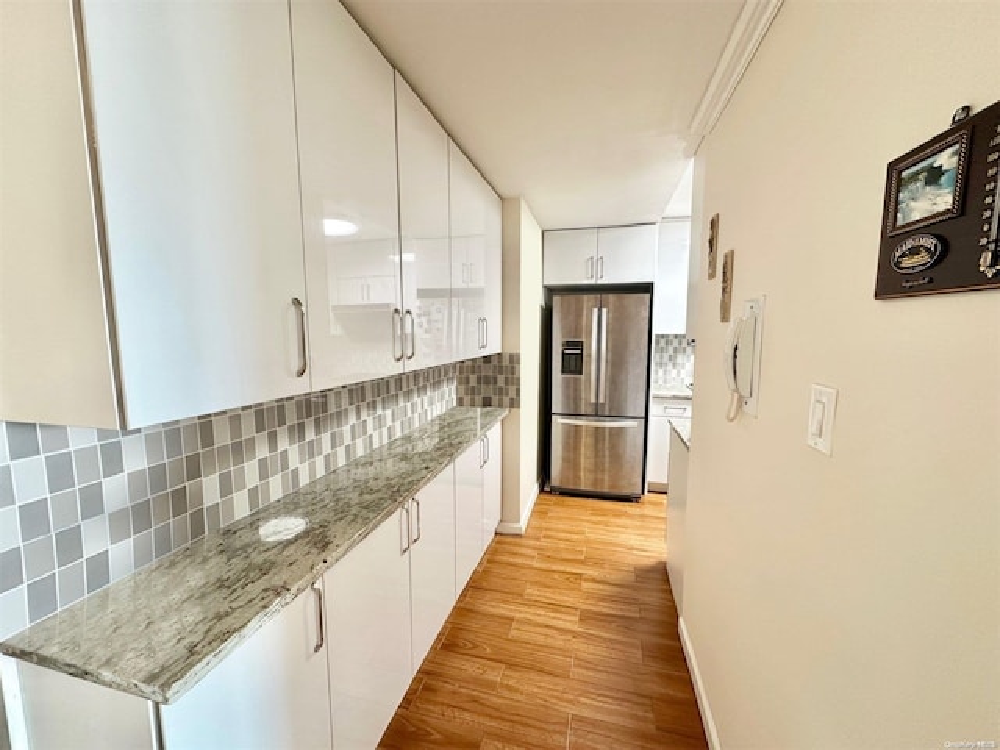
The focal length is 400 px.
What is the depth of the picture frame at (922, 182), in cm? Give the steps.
Edges: (970, 130), (888, 235)
Actual size ≈ 17.7 cm
Size in pixels = √((970 - 888)² + (235 - 130)²) = 133 px
Distance from the camera = focal length × actual size / size in pixels = 400 × 17.7 / 133 = 53.2 cm
